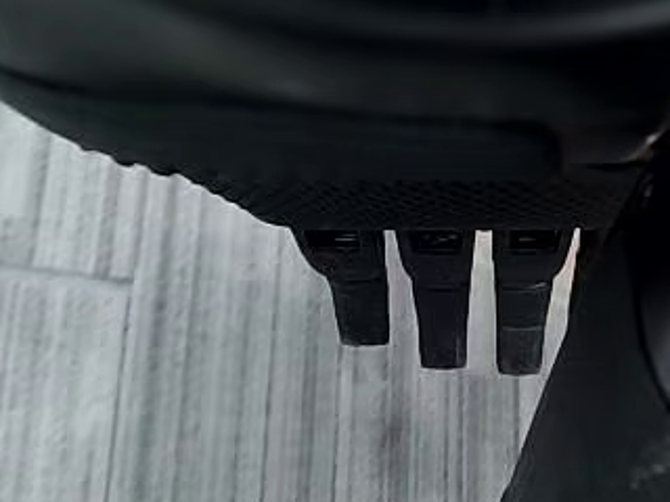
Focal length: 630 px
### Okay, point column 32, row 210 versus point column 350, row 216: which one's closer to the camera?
Point column 350, row 216 sits closer.

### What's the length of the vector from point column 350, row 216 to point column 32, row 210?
0.539 m or so.

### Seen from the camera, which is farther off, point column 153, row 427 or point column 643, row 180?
Point column 153, row 427 is further.

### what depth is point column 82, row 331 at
Point column 82, row 331 sits about 0.562 m away.

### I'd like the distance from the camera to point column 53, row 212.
Roughly 0.588 m from the viewpoint.

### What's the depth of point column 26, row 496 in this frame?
Estimated at 0.520 m.

